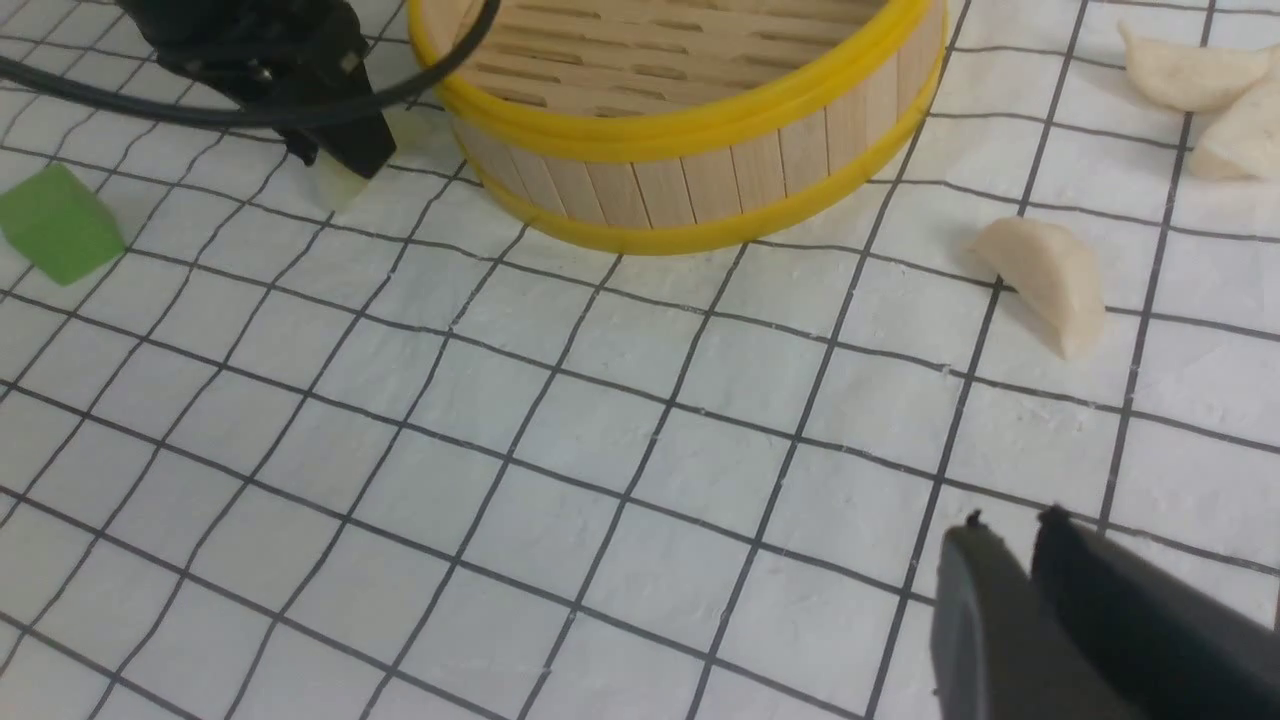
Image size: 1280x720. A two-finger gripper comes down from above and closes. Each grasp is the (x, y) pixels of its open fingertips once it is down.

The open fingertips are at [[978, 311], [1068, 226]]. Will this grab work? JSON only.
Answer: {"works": true}

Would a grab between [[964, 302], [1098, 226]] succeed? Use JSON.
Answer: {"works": true}

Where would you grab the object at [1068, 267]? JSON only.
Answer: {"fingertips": [[988, 306], [1100, 244]]}

